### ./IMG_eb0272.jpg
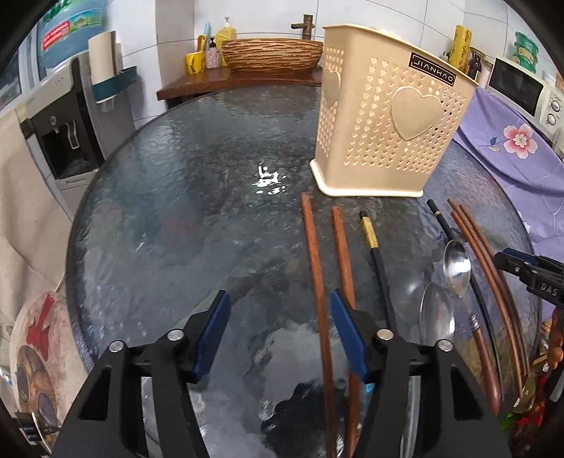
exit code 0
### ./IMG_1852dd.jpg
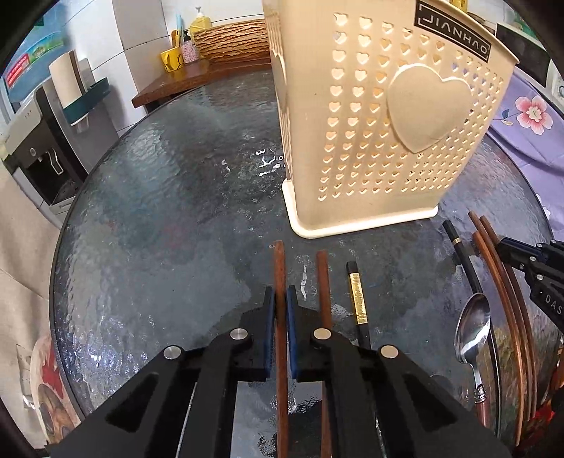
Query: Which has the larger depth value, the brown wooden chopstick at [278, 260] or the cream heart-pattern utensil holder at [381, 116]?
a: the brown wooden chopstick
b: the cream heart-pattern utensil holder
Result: a
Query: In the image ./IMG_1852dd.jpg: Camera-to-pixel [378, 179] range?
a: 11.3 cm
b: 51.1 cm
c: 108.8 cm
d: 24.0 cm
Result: a
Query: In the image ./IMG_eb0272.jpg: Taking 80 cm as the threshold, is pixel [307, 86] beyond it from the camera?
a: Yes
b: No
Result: b
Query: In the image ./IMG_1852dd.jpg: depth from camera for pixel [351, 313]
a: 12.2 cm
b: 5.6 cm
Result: a
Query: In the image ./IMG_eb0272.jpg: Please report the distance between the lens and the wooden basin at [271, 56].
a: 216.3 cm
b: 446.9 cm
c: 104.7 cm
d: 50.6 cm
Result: d
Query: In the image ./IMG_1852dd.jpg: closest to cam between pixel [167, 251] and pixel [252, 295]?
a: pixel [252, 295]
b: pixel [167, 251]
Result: a
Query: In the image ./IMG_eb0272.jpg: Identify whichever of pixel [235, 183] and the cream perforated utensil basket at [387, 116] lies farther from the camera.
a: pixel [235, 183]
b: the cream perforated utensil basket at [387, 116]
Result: a
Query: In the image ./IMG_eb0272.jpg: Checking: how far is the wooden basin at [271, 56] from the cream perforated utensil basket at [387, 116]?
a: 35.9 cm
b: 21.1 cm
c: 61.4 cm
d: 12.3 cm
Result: c
